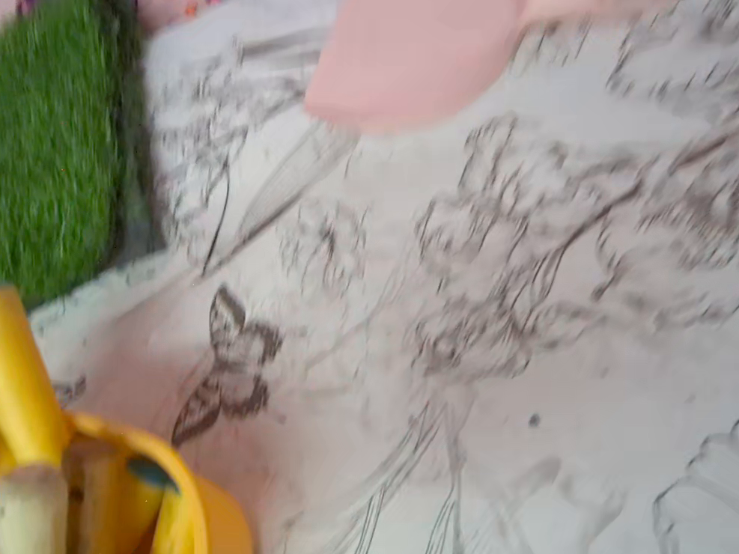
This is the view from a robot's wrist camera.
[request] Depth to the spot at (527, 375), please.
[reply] 0.233 m, roughly.
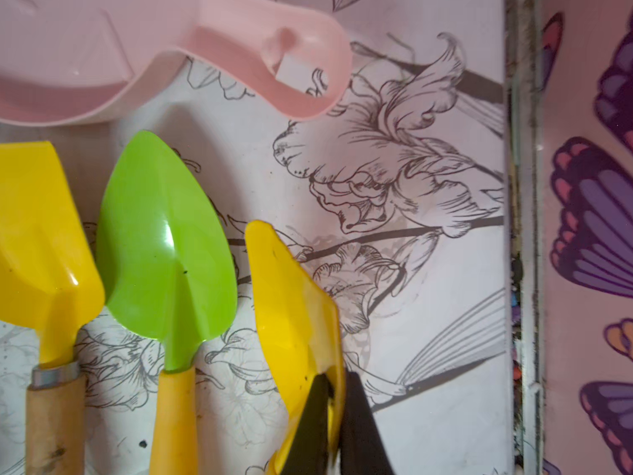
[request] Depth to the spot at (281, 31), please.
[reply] 0.111 m, roughly.
